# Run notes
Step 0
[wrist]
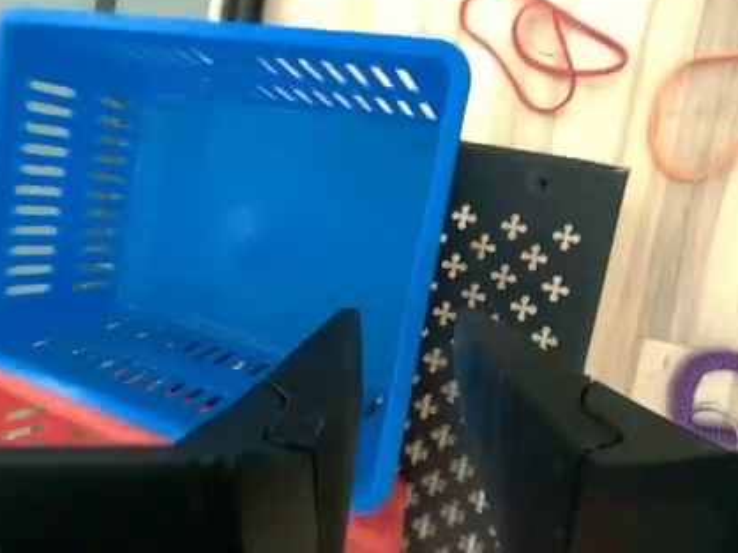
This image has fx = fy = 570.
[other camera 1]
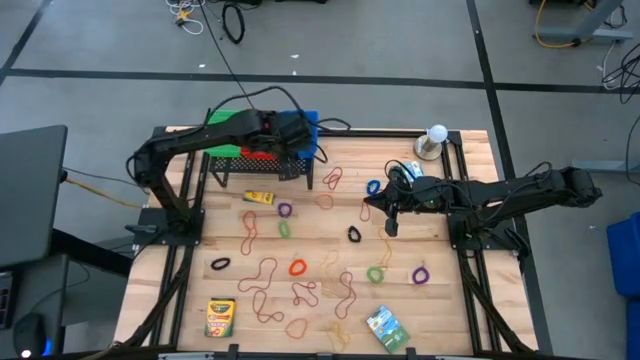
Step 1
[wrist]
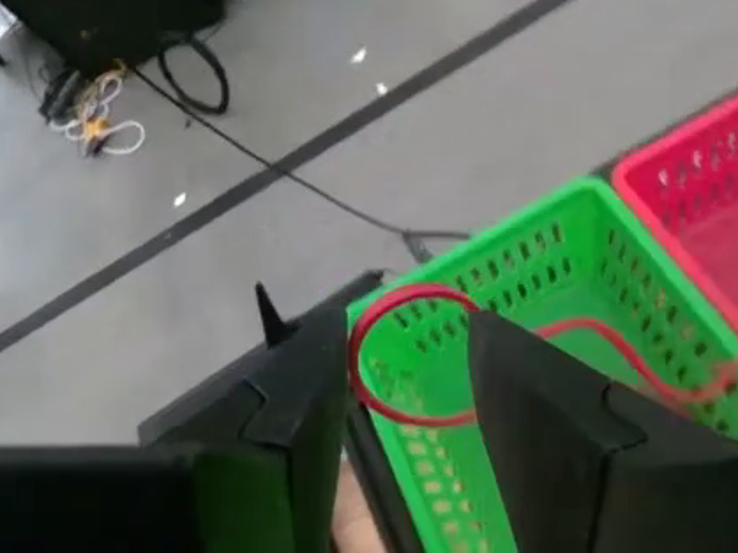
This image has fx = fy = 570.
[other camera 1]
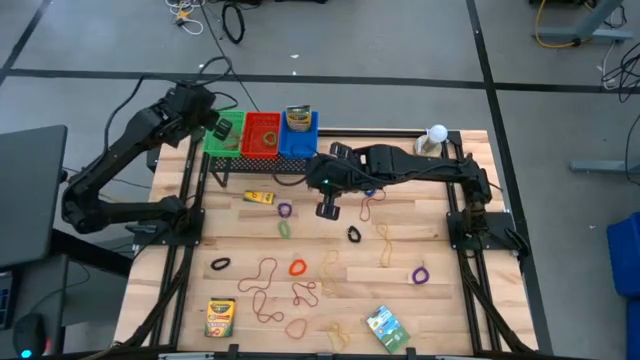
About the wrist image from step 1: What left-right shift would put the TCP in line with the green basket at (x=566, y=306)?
Right 78mm
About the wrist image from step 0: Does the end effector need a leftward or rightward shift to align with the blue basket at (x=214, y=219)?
Left
